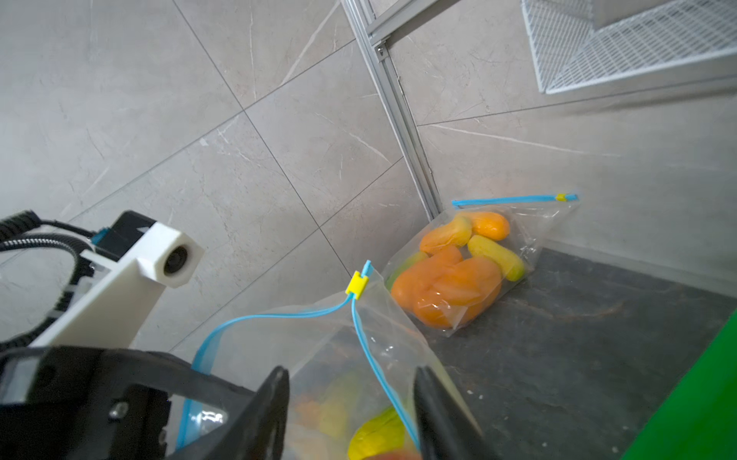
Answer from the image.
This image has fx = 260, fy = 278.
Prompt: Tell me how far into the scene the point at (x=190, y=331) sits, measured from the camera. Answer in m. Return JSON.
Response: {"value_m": 0.482}

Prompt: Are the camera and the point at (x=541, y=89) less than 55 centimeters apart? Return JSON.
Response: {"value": true}

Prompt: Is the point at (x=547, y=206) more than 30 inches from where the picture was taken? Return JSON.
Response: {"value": false}

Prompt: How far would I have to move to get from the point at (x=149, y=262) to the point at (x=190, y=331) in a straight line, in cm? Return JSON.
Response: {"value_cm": 42.1}

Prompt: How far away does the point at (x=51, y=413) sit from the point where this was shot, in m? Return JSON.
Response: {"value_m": 0.106}

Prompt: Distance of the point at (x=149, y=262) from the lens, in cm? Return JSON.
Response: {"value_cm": 14.4}

